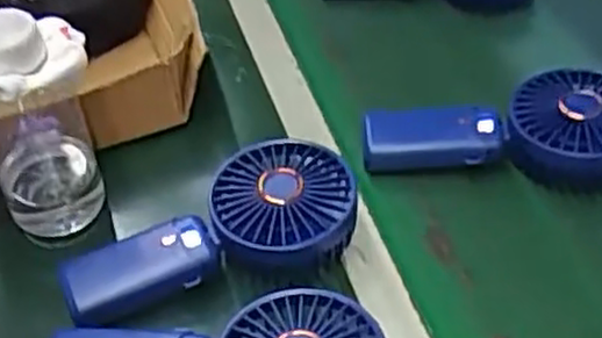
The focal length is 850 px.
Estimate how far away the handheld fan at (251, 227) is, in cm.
52.2
